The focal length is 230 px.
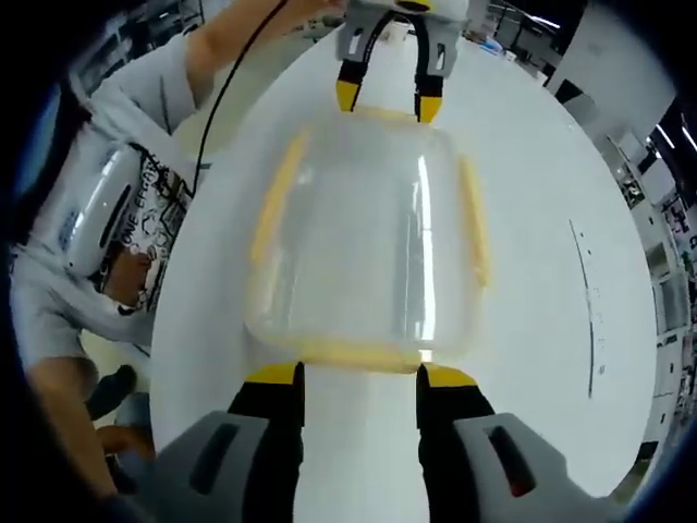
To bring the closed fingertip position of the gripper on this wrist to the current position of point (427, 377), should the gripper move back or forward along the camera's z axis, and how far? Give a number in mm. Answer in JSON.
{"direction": "back", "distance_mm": 38}

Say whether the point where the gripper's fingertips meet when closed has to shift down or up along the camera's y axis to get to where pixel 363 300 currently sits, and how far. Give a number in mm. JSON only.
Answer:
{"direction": "up", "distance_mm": 25}

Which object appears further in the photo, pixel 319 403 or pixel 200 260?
pixel 200 260

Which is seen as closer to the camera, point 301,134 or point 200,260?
point 200,260

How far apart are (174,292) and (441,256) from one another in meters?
0.28

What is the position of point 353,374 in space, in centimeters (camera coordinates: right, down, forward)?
(-0.7, 9.0, 17.5)

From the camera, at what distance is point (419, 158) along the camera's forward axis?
10.55 inches

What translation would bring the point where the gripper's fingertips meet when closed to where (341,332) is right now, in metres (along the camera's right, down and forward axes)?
(-0.028, 0.001, 0.059)

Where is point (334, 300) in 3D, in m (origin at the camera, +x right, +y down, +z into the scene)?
(-0.023, 0.030, 0.196)

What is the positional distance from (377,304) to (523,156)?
1.261 ft

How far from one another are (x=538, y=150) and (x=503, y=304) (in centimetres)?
38.2

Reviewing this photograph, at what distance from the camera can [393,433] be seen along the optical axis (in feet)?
0.52

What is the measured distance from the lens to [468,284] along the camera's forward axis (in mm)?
211

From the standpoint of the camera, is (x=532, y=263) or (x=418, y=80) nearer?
(x=418, y=80)

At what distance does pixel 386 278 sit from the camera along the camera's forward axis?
207mm

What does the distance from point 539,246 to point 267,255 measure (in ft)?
1.07

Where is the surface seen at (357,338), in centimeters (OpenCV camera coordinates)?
(-0.3, 6.1, 18.6)

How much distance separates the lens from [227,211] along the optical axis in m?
0.22

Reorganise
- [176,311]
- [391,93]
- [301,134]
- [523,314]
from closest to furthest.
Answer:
1. [176,311]
2. [523,314]
3. [301,134]
4. [391,93]

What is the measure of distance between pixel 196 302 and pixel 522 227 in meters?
0.39

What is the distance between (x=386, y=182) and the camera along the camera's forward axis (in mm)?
247

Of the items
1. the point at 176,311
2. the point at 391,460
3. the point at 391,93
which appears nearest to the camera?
the point at 391,460

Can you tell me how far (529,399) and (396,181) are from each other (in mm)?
293

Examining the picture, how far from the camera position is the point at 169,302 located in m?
0.18

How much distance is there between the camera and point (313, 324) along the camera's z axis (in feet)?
0.61

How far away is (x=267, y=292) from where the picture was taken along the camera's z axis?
0.634ft

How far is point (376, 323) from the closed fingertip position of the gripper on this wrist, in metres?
0.06
